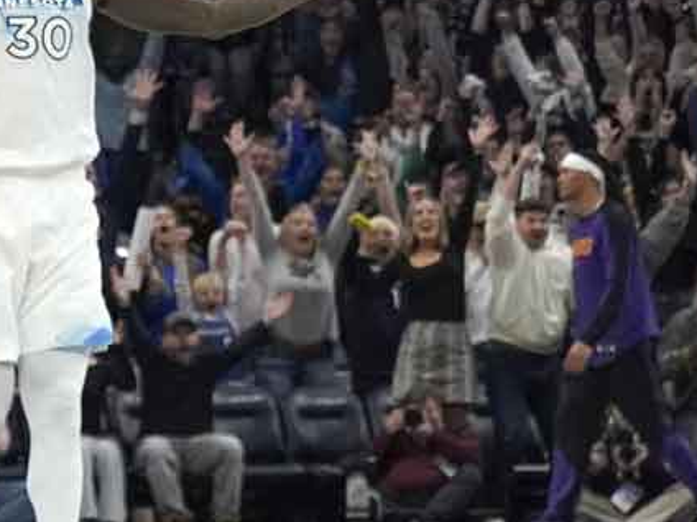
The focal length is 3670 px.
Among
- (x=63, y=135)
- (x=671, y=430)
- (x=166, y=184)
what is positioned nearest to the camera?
(x=63, y=135)

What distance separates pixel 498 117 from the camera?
2377cm

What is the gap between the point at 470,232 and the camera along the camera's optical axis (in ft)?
68.0

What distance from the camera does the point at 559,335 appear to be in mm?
20000

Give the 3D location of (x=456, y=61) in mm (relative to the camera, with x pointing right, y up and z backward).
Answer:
(724, 1344, -24752)

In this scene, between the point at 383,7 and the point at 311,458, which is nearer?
the point at 311,458

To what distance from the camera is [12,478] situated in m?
19.5

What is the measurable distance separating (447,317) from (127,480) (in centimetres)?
195

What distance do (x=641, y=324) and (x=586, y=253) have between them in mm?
457

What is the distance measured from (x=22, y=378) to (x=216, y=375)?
31.6ft

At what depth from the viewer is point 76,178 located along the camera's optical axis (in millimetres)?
10175

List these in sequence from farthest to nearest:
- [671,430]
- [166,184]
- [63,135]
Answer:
[166,184]
[671,430]
[63,135]

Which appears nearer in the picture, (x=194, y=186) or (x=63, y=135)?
(x=63, y=135)

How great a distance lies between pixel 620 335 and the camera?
1833cm

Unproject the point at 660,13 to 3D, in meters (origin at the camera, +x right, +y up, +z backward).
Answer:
(2.07, 1.64, -24.47)

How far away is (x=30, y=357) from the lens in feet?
32.9

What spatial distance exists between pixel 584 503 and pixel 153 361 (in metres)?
2.43

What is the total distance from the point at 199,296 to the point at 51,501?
9931mm

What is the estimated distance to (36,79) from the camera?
33.0 feet

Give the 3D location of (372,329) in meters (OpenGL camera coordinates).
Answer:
(0.13, -0.39, -20.85)

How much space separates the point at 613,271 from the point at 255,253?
293 centimetres

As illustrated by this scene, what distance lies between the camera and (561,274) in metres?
20.0
